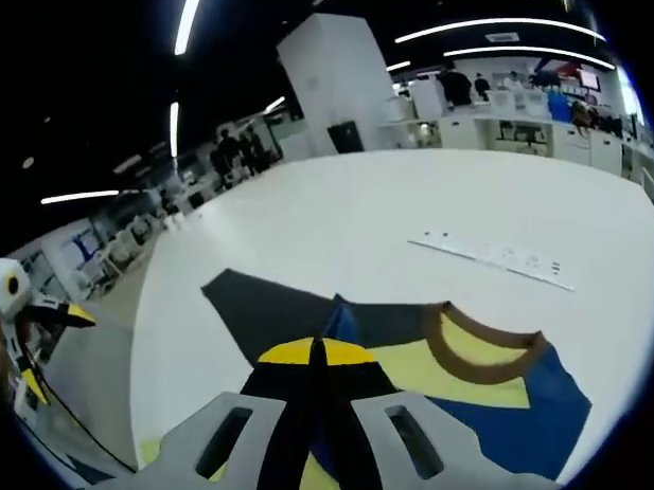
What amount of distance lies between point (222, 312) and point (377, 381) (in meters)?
0.360

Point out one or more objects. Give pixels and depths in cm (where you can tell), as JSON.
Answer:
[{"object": "blue sleeve", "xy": [513, 411]}, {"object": "brown collar", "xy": [487, 345], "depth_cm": 16.4}]

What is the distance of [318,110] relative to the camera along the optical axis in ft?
9.088

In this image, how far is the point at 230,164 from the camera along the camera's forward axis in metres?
4.510

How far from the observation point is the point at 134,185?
3758 millimetres

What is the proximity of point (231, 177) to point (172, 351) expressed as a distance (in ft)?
16.459

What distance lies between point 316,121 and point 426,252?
318.9 centimetres

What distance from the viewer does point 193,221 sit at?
118.5 cm

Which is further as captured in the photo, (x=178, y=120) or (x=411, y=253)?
(x=178, y=120)

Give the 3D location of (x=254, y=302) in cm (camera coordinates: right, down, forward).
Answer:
(-12.1, 9.7, 35.7)

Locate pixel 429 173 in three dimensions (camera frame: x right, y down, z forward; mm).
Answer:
(302, -209, 585)

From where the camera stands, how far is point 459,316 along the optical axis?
0.676 feet

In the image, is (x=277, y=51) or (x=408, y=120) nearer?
(x=408, y=120)

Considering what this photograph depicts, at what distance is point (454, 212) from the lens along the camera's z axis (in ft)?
1.253

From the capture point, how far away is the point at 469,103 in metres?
2.777

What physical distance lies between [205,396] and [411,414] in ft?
0.939

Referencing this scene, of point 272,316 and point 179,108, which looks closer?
point 272,316

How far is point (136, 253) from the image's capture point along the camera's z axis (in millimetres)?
4032
